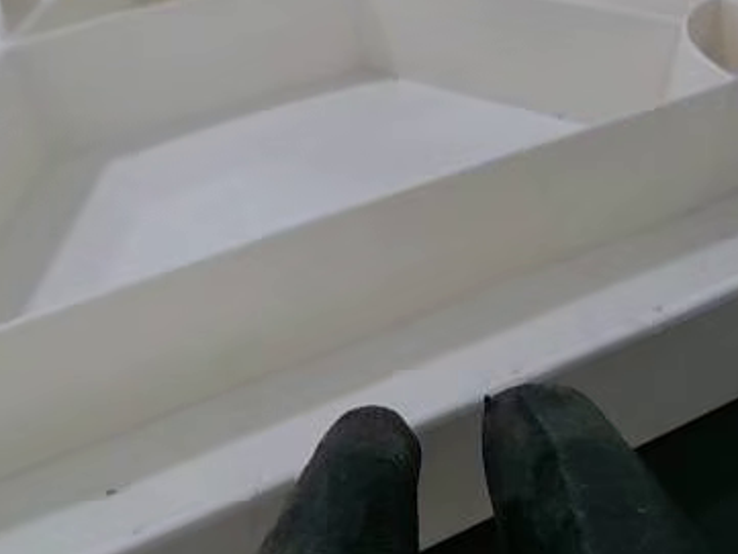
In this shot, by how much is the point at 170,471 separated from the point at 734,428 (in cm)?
9.1

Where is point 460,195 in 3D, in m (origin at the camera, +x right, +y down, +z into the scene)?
(0.016, -0.014, 0.144)

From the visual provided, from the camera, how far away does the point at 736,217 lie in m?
0.166

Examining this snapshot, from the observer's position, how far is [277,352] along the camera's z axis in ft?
0.469

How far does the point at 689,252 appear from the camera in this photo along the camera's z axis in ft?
0.523

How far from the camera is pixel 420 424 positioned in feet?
0.319

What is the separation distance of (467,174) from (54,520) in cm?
8.6

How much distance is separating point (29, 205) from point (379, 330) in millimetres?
87

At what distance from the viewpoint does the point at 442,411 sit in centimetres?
9.7

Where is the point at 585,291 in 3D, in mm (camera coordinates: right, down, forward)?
(40, 3, 154)

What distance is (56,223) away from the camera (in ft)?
0.593

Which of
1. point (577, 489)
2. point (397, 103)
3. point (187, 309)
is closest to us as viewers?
point (577, 489)

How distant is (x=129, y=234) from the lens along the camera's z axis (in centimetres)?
17.7

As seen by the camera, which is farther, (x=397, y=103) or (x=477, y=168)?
(x=397, y=103)

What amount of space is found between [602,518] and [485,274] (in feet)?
0.296

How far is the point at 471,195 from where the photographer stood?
145mm

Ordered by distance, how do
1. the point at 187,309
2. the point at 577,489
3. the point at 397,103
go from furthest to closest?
the point at 397,103 → the point at 187,309 → the point at 577,489

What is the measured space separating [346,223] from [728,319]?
6.0 cm

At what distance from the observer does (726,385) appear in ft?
0.411

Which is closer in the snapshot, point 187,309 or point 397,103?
point 187,309

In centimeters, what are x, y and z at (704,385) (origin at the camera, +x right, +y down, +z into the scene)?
(5.0, 1.6, 12.2)

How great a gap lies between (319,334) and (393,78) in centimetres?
9.3

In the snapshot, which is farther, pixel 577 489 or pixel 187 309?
pixel 187 309
